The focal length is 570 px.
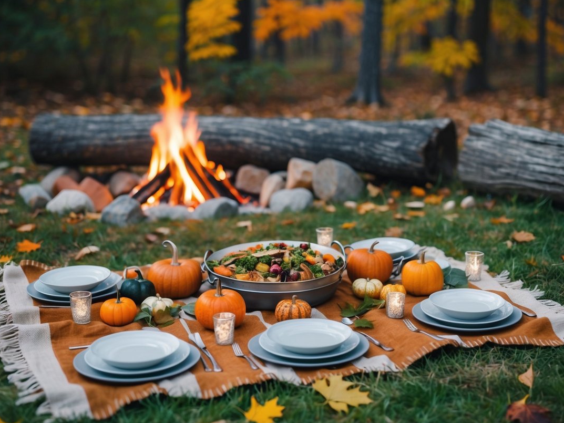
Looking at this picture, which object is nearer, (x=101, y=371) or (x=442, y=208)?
(x=101, y=371)

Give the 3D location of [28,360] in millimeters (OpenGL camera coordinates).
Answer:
(-1184, -695, -2683)

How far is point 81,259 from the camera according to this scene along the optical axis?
4.45 meters

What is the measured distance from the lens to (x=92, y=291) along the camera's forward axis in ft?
11.3

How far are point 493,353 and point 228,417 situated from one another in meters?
1.36

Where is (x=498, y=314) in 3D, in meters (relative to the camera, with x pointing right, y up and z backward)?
(1.17, -0.56, -3.08)

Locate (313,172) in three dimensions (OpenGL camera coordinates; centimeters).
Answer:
(33, 42, -615)

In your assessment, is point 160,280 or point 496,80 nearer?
point 160,280

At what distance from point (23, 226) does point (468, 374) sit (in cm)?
395

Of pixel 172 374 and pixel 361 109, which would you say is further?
pixel 361 109

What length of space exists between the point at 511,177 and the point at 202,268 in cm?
326

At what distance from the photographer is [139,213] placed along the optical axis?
5469 mm

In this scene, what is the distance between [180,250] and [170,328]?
1600mm

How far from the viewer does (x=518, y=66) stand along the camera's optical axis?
18.1 m

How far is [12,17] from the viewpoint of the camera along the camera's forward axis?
11.0 m

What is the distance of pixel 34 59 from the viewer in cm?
1289

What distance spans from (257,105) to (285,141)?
586 cm

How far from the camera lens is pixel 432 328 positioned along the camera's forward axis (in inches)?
120

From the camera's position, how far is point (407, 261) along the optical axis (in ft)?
13.1

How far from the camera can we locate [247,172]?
6.65 meters

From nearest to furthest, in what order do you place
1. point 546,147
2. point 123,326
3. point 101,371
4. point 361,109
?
point 101,371
point 123,326
point 546,147
point 361,109

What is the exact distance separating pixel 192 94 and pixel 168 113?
7.29 meters

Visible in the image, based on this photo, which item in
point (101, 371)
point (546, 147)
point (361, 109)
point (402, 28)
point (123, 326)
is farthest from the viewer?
point (402, 28)
